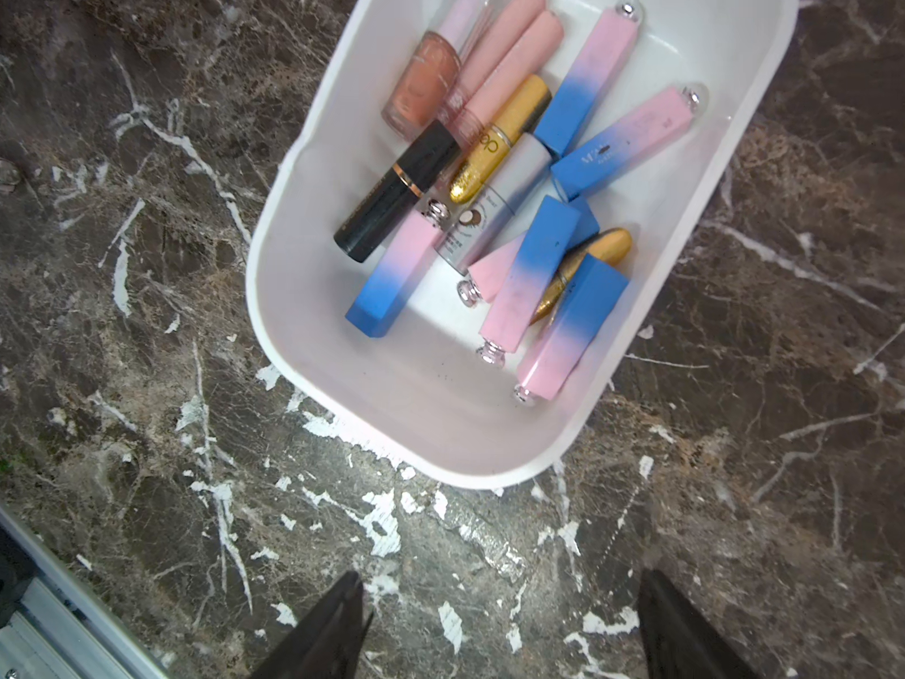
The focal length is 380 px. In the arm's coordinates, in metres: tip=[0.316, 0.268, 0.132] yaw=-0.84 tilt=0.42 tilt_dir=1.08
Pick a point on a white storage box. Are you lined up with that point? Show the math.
White storage box: pixel (410, 383)
Where the gripper would land: (522, 465)
Error right in the picture: about -0.070 m
Error up in the picture: about 0.019 m
Picture right, in the arm's axes = (cos(yaw), sin(yaw)) = (cos(-0.84), sin(-0.84)) = (0.667, -0.745)
Picture up, in the arm's axes = (-sin(yaw), cos(yaw)) = (0.745, 0.667)
Move = error right * picture right + error up * picture up = -0.070 * (0.667, -0.745) + 0.019 * (0.745, 0.667) = (-0.033, 0.065) m
Goal = tip + move = (0.316, 0.268) + (-0.033, 0.065) = (0.283, 0.333) m
Length of the move = sqrt((-0.033)^2 + 0.065^2) = 0.073 m
Lined up (within 0.02 m)? 0.073 >= 0.02, so no
